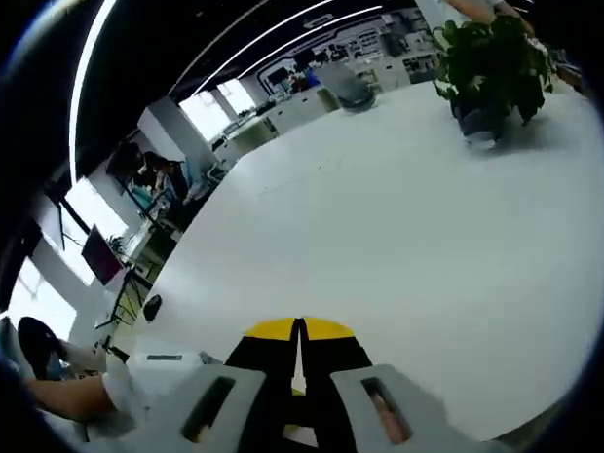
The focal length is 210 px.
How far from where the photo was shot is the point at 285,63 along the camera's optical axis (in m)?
3.839

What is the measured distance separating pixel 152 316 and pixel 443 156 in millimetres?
909

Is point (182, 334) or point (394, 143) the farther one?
point (394, 143)

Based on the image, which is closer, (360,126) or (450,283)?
(450,283)

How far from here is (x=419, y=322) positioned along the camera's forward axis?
0.191 metres

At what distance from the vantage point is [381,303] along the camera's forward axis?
0.772ft

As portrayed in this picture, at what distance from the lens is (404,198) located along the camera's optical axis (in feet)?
1.107

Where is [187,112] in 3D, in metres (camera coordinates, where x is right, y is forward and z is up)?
(-2.621, 3.675, 2.621)

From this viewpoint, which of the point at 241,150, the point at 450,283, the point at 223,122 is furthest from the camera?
the point at 223,122

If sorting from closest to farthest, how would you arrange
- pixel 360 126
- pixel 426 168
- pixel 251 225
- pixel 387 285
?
pixel 387 285, pixel 426 168, pixel 251 225, pixel 360 126

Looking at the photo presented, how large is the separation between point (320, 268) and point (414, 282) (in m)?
0.151

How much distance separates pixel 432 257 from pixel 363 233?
0.125 meters

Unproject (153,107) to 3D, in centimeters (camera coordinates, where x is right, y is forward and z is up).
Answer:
(-278.8, 263.7, 224.0)

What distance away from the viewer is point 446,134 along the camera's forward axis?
393mm

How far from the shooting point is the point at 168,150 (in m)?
3.098

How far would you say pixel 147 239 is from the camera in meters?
1.724

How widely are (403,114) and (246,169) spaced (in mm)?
794

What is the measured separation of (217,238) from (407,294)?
1.865 ft

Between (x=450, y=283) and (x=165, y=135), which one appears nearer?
(x=450, y=283)

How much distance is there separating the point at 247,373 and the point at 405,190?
38.1 centimetres

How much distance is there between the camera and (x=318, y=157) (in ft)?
2.152

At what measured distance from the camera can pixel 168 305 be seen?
50.0 cm

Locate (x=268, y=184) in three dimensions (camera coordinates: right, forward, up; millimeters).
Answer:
(-117, 706, 147)
